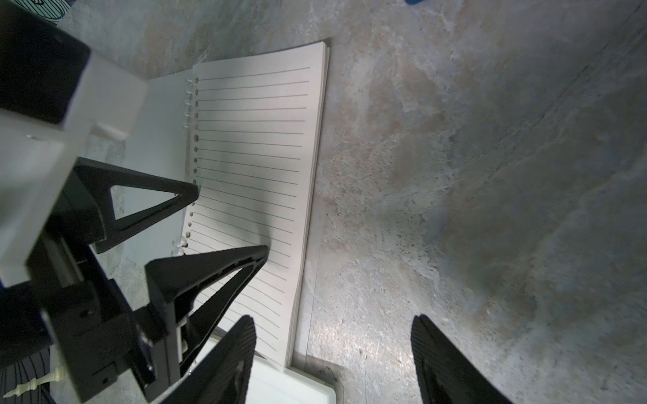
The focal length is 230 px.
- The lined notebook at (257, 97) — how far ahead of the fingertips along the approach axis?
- 5.4 inches forward.
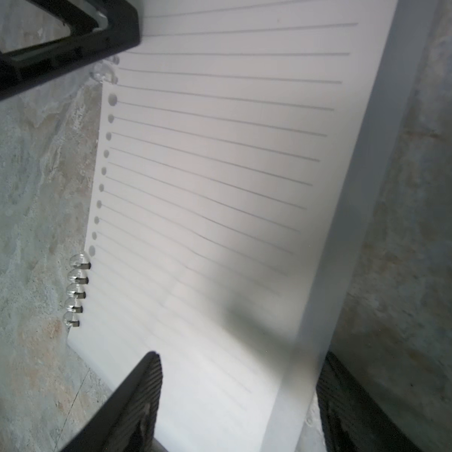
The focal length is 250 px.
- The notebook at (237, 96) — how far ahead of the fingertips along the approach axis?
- 2.3 inches forward.
